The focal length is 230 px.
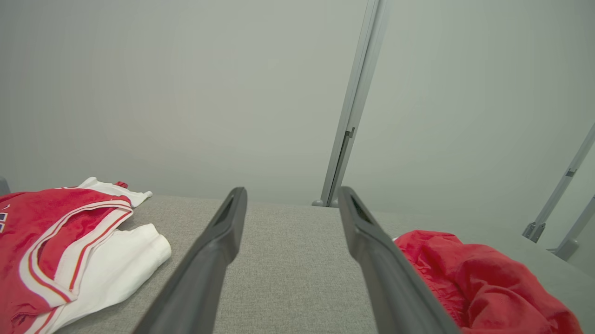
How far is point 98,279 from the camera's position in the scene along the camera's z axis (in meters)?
0.221

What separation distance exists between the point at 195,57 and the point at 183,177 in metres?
0.326

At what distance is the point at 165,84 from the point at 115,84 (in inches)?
4.57

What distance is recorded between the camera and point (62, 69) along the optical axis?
0.506 metres

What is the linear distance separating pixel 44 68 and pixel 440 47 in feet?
3.354

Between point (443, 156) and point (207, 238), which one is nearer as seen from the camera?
point (207, 238)

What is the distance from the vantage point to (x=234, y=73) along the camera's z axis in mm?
581

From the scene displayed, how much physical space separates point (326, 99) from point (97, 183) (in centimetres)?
55.8

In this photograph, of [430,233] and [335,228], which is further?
[335,228]

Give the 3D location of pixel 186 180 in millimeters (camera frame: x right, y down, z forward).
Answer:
(-325, 12, 671)

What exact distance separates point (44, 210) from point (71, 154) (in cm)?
42.6

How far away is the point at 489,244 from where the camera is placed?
44.9cm

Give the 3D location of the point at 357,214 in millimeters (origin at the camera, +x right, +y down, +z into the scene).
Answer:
(23, 14, 86)

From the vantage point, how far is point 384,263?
6.7 centimetres

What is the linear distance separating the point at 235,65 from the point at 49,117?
18.96 inches

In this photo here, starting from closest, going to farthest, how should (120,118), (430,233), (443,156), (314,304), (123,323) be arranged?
(123,323) < (314,304) < (430,233) < (120,118) < (443,156)

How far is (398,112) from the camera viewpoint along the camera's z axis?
0.706 m

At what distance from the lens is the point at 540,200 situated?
929mm

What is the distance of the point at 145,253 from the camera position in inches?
9.71

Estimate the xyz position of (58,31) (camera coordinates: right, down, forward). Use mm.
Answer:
(-534, -325, 475)

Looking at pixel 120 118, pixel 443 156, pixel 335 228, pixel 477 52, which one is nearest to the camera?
pixel 335 228

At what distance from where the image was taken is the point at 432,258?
30.1 cm
